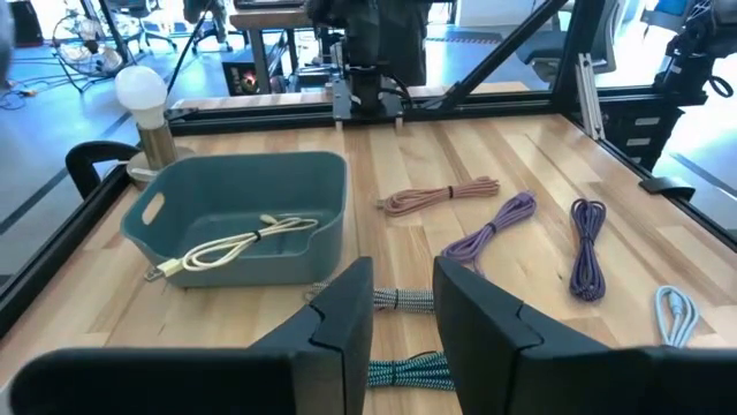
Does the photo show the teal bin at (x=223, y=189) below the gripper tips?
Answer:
No.
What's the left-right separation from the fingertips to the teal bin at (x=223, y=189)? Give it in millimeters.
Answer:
Around 188 millimeters left.
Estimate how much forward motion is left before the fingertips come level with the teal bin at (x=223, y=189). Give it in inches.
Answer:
Roughly 13.1 inches.
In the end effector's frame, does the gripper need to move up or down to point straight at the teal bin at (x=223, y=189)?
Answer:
Go down.
